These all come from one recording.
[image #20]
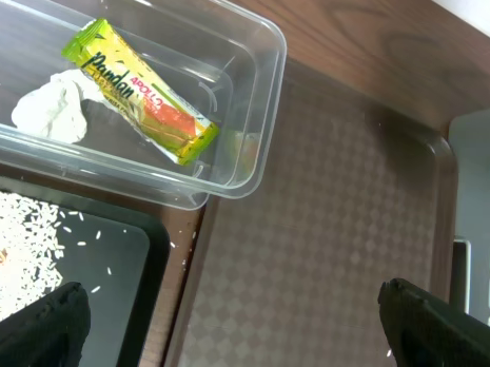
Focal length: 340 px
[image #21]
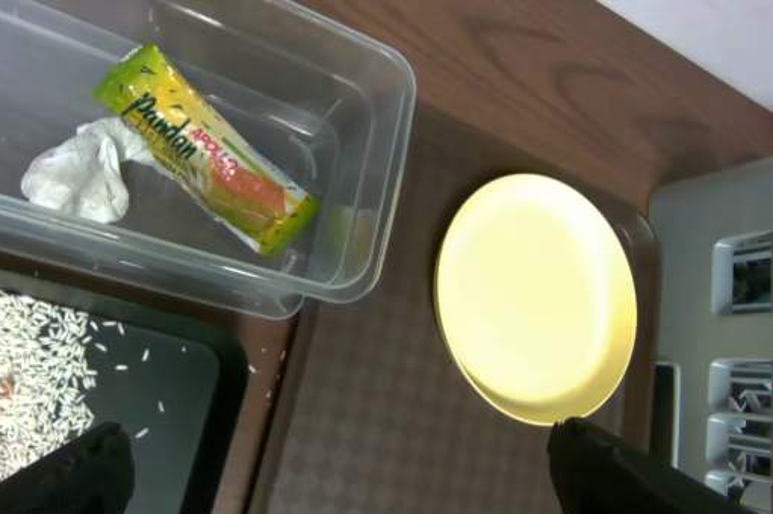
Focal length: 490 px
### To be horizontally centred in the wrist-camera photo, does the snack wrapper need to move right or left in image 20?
Right.

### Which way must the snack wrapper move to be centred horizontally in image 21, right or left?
Right.

